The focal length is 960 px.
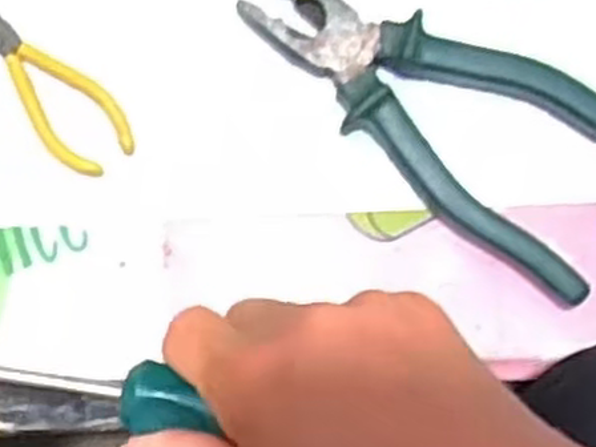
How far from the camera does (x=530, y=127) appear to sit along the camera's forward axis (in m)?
0.46

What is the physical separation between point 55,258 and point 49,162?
1.74 inches

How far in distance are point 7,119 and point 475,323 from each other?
23.2cm

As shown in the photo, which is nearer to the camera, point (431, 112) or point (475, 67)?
point (475, 67)

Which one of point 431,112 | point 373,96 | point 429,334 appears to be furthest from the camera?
point 431,112

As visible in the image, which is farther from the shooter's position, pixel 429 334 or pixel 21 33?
pixel 21 33

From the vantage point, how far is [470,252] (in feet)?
1.44

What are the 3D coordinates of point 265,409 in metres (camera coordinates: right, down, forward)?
(-0.009, 0.050, 0.254)

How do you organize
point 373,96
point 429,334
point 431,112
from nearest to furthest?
point 429,334, point 373,96, point 431,112

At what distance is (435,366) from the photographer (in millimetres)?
259

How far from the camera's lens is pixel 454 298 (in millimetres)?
431

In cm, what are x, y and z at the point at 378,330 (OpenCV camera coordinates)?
(2.2, 2.9, 26.4)

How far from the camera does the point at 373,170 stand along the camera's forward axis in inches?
17.38

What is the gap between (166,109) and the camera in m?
0.45

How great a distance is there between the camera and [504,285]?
435 mm

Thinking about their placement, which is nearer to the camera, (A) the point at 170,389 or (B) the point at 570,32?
(A) the point at 170,389

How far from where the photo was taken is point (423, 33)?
0.42 m

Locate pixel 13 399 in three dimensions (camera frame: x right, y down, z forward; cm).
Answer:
(-13.3, 8.2, 43.7)

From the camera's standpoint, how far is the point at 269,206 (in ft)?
1.44

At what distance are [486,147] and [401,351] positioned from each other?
0.22 m

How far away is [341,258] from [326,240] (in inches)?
0.42

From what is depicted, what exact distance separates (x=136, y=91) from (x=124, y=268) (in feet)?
0.27

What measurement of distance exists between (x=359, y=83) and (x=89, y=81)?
0.12 m
